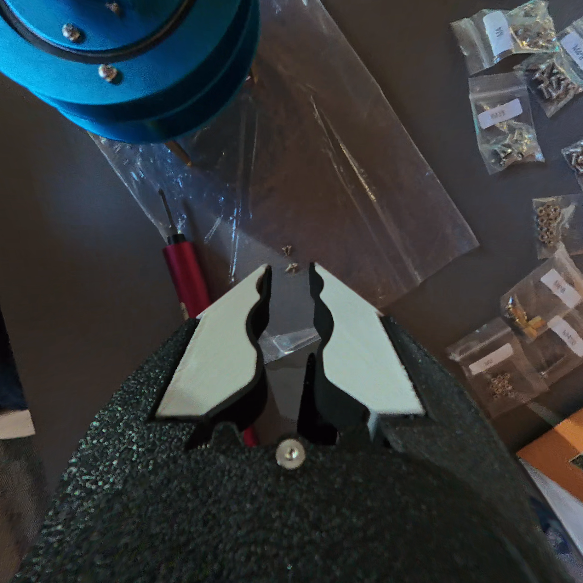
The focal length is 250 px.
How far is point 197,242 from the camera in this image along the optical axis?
0.177m

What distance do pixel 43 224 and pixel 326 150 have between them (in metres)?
0.203

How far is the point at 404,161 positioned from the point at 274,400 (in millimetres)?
188

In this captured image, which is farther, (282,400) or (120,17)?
(282,400)

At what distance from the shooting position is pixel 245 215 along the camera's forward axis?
0.175 metres

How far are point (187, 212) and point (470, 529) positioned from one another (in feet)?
0.632

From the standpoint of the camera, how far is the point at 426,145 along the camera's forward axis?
170mm

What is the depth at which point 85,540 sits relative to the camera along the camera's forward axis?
0.041 meters

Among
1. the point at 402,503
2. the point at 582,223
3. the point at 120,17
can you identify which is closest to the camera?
the point at 402,503

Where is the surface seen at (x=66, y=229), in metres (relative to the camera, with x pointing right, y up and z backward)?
(-0.157, 0.043, -0.178)

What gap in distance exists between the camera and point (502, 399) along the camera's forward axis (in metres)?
0.175

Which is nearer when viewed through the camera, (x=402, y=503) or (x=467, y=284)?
(x=402, y=503)

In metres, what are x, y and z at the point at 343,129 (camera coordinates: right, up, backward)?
(0.035, 0.110, -0.171)

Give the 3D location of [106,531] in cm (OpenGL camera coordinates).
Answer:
(-3.0, -3.9, -4.2)

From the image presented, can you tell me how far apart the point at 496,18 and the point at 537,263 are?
159mm

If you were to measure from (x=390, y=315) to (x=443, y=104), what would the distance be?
14.6cm

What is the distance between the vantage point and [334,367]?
74 millimetres

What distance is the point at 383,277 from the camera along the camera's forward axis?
0.175 m

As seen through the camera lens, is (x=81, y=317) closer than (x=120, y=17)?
No

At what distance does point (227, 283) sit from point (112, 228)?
88 millimetres

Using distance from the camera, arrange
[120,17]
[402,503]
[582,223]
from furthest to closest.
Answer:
[582,223] > [120,17] > [402,503]

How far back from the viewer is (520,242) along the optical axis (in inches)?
6.75

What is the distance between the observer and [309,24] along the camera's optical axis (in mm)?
169
